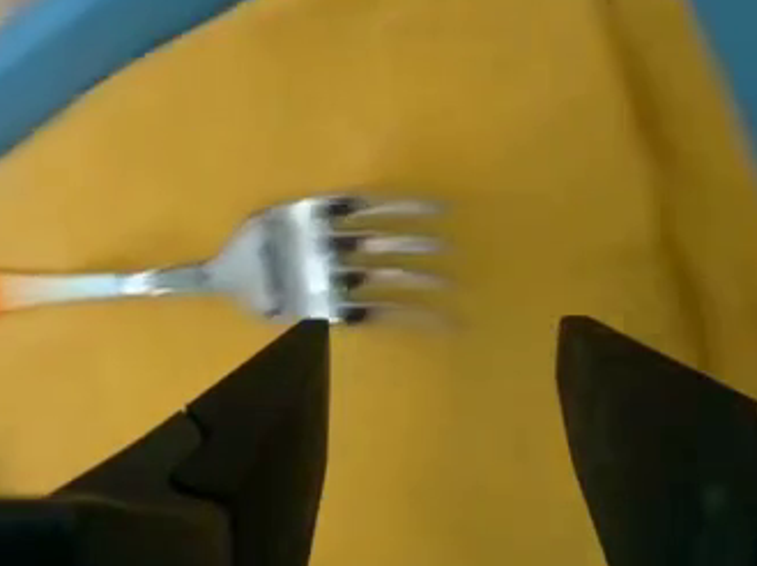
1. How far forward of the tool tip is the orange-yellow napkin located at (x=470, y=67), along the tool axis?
0.6 inches.
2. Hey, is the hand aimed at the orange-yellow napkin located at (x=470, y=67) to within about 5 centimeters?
Yes.
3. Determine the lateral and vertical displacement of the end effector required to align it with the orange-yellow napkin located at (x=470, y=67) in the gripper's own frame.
0.2 inches right; 1.5 inches up.
